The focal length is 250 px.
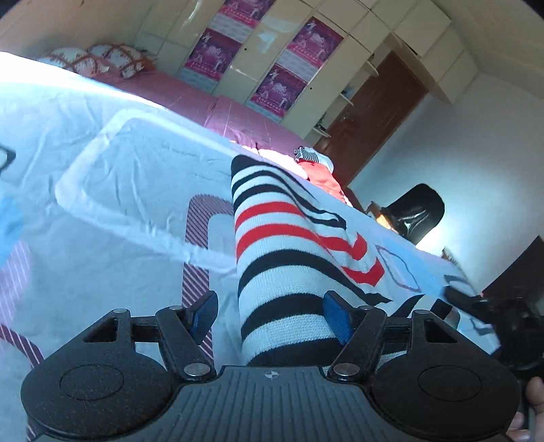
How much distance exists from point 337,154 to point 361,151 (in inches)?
14.73

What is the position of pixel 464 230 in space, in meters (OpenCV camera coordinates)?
(1.890, -0.008, 2.002)

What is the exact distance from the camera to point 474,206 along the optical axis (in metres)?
1.947

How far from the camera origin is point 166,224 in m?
0.220

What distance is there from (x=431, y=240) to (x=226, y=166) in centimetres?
263.5

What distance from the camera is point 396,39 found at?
1.920 meters

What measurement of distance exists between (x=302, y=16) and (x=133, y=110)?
232.4 cm

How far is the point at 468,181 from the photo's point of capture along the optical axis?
2.061 m

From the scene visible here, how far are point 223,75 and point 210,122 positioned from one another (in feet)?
4.112

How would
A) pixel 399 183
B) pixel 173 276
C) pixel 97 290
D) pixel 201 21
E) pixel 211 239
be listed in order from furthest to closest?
1. pixel 399 183
2. pixel 201 21
3. pixel 211 239
4. pixel 173 276
5. pixel 97 290

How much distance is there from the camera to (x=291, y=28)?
180.1 centimetres

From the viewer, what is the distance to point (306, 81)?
7.223 ft

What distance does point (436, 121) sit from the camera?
2.562 meters

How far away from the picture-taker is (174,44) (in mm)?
1745

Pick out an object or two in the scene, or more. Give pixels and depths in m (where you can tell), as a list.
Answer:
- bed (111,190): 0.203 m
- striped garment (272,258)

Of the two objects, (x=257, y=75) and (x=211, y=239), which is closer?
(x=211, y=239)

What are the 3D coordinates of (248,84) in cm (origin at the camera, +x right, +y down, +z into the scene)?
(-24.7, -141.3, 216.0)

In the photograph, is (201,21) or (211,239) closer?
(211,239)
